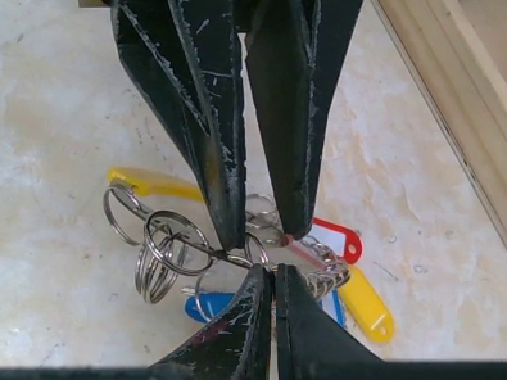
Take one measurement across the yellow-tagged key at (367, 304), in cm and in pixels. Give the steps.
Physical span ≈ 1.9 cm
Endpoints: (351, 316), (379, 297)
Span in the image = √((379 − 351)² + (316 − 297)²) = 34 px
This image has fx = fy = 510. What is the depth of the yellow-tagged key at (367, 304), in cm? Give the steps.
Distance = focal length × physical span / span in the image = 510 × 1.9 / 34 = 28.5 cm
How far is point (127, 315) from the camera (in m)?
0.23
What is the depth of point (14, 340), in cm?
20.8
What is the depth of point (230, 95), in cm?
13.0
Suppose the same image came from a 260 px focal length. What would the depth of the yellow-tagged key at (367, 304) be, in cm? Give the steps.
Distance = focal length × physical span / span in the image = 260 × 1.9 / 34 = 14.5 cm
